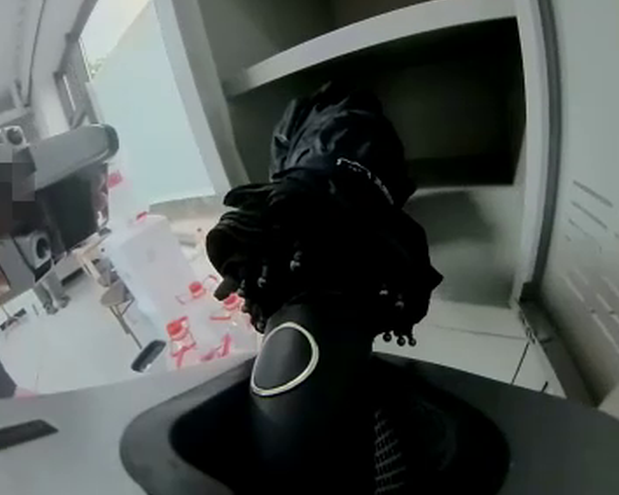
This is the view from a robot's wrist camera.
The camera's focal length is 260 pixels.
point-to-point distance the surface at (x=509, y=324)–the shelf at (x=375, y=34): 25.0 cm
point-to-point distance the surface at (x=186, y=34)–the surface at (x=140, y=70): 178.7 cm
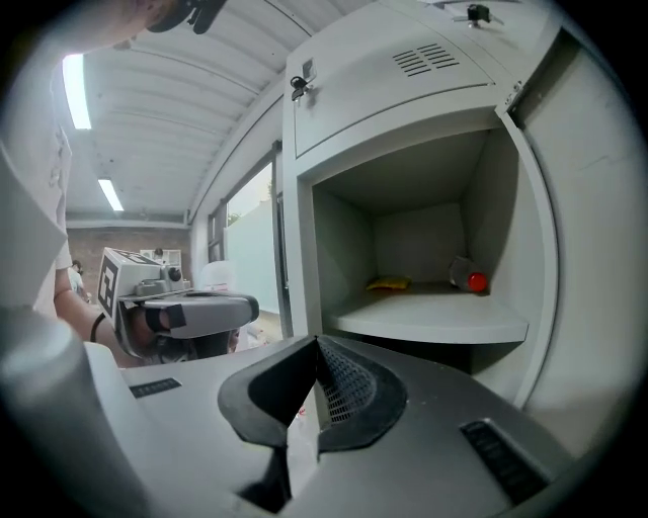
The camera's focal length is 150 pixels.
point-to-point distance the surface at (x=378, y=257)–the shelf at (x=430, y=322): 38.0 cm
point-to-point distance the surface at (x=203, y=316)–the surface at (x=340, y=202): 33.4 cm
